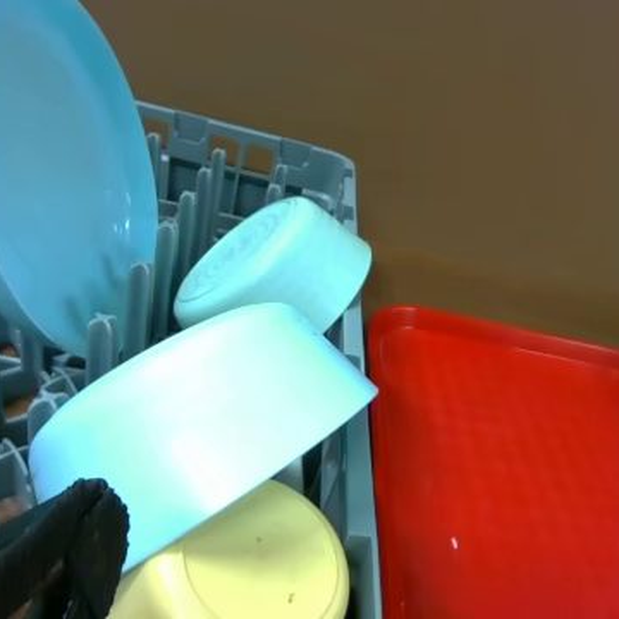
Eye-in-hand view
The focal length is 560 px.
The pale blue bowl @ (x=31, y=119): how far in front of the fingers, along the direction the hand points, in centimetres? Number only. 21.0
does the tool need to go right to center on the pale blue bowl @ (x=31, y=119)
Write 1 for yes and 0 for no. 0
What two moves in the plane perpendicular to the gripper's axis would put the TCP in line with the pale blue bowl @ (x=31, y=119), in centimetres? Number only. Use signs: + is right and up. (-17.4, 3.8)
